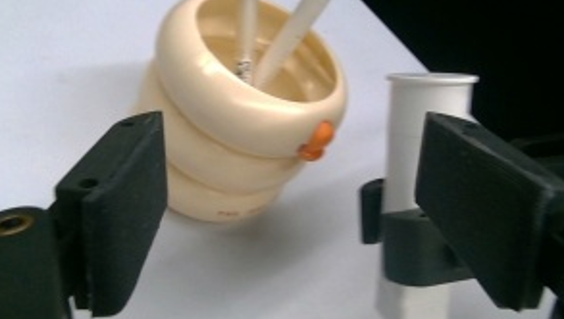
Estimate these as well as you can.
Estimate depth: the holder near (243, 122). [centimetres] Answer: 17.3 cm
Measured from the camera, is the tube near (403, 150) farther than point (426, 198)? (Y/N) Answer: Y
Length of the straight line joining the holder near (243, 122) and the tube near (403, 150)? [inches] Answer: 2.6 in
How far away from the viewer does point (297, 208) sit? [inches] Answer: 11.3 in
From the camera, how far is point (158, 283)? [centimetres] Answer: 21.0 cm
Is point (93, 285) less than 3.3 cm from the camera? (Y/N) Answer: N
